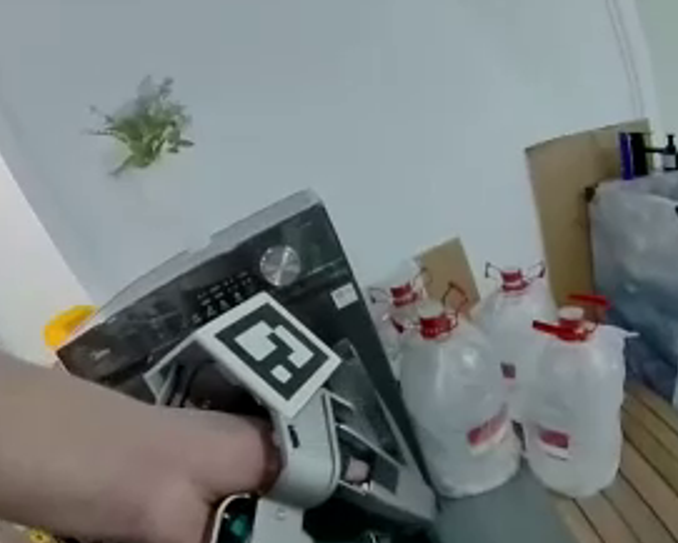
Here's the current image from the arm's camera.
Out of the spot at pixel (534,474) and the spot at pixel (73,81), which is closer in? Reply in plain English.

Going with the spot at pixel (534,474).

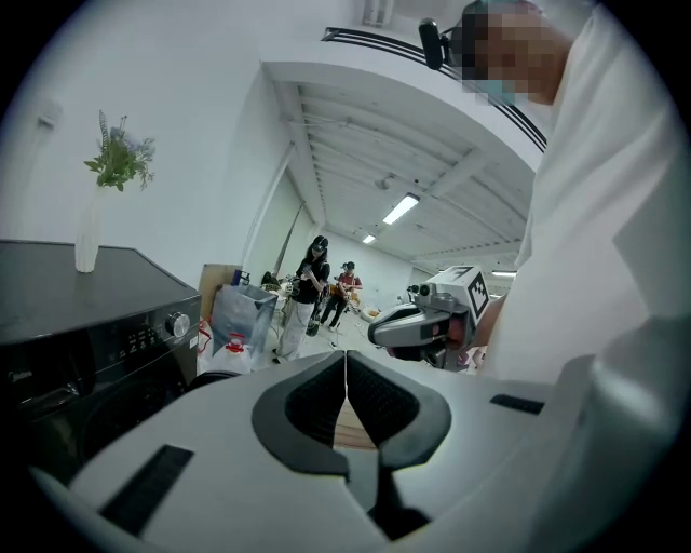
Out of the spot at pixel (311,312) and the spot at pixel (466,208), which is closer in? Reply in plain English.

Going with the spot at pixel (311,312).

